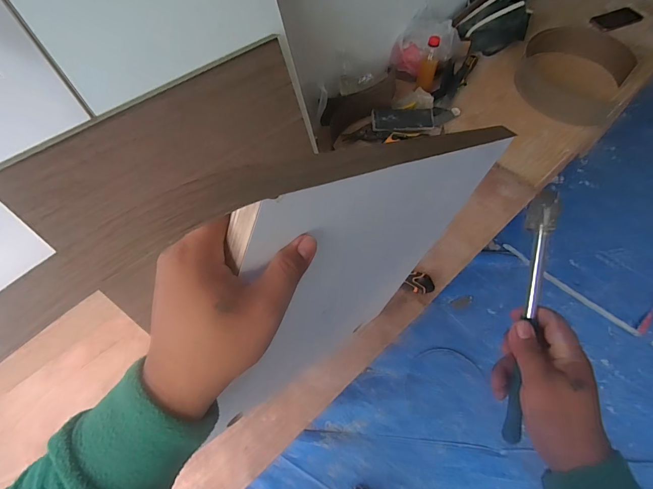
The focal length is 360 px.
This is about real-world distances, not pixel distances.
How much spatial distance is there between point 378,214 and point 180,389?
19.00 inches

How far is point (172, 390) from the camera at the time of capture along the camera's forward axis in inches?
7.91

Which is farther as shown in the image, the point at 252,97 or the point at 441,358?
the point at 441,358

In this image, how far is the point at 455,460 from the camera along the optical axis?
1.142m

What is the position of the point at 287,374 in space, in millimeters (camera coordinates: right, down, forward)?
(-75, 254, 697)

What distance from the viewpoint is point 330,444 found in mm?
1185

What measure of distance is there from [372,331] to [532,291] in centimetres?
39.7

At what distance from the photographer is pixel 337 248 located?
66.9cm

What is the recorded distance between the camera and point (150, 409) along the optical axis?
198 millimetres

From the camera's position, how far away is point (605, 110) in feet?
3.402

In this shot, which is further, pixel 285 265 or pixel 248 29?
pixel 248 29

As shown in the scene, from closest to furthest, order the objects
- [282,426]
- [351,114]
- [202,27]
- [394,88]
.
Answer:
1. [202,27]
2. [282,426]
3. [351,114]
4. [394,88]

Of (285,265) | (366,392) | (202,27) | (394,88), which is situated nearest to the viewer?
(285,265)

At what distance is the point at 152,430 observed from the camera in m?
0.198

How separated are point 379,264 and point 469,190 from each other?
20.4 cm

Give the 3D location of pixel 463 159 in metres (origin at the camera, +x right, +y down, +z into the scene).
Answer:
(0.208, -0.129, 0.545)

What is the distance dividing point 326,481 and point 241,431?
61.8cm

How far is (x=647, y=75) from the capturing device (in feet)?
3.643

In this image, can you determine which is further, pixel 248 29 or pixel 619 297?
pixel 619 297

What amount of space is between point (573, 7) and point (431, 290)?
4.362 ft

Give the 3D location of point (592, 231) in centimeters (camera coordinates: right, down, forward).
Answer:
(115.3, -5.8, 155.6)

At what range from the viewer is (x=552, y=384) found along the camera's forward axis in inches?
12.17

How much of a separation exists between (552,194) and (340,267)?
143.0cm
